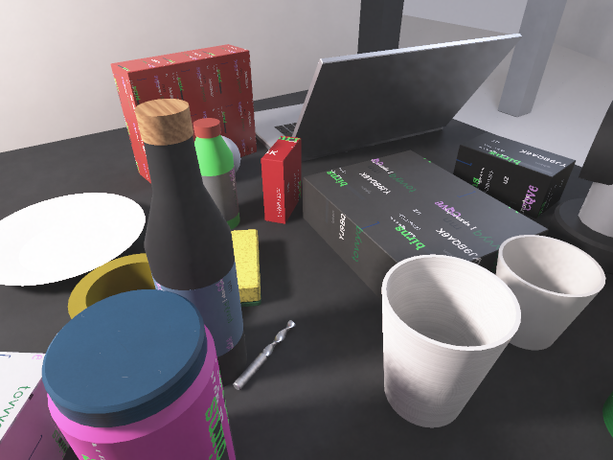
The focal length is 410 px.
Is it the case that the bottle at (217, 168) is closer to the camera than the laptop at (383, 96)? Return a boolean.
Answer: true
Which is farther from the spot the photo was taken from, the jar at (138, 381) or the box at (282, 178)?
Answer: the box
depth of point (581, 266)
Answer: 372mm
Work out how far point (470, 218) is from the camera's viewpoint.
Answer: 448mm
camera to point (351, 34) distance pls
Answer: 1018mm
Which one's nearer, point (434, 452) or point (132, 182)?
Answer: point (434, 452)
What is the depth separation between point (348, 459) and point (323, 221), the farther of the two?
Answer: 204mm
